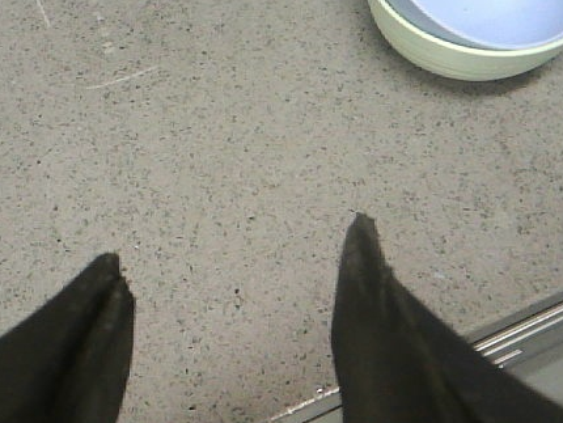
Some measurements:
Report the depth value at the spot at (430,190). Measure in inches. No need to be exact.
Along the camera's viewing axis, the spot at (430,190) is 14 in out.
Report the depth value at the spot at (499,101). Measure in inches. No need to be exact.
Along the camera's viewing axis, the spot at (499,101) is 15 in out.
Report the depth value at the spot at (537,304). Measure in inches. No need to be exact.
Along the camera's viewing axis, the spot at (537,304) is 13 in out.
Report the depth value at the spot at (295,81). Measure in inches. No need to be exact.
Along the camera's viewing axis, the spot at (295,81) is 16 in out.
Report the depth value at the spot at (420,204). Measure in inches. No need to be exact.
Along the camera's viewing axis, the spot at (420,204) is 14 in out.
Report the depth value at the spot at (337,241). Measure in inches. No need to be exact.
Along the camera's viewing axis, the spot at (337,241) is 14 in out.
